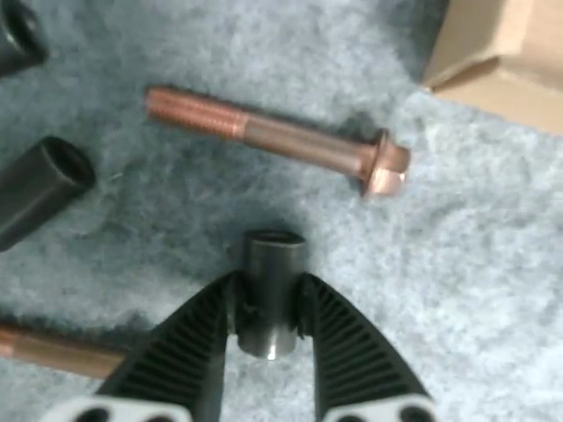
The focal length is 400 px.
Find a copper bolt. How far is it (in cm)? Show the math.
Location: (277, 142)
Edge pixels: (166, 86), (405, 174)
Size in pixels = √((405 - 166)² + (174 - 86)²) = 255 px
True size ≈ 6.9 cm
Distance from the camera = focal length · true size / size in pixels = 400 · 6.9 / 255 = 10.8 cm
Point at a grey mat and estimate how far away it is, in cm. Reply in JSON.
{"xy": [493, 264], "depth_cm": 11.8}
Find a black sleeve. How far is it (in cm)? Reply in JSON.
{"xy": [273, 253], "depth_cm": 10.4}
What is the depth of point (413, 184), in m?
0.115
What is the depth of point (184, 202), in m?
0.117
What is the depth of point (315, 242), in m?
0.118
